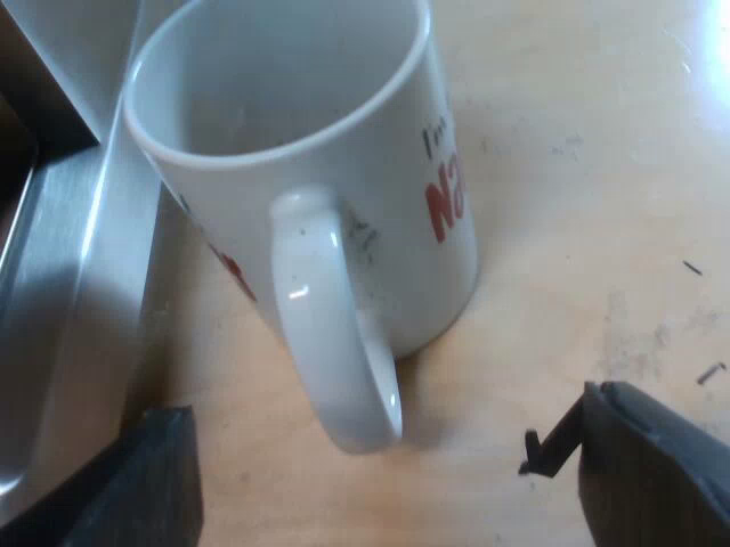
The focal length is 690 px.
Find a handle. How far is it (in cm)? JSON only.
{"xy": [331, 331], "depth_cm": 14.7}
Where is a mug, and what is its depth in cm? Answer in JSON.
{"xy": [341, 171], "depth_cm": 16.0}
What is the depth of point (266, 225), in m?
0.168
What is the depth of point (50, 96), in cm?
22.8
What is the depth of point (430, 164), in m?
0.178
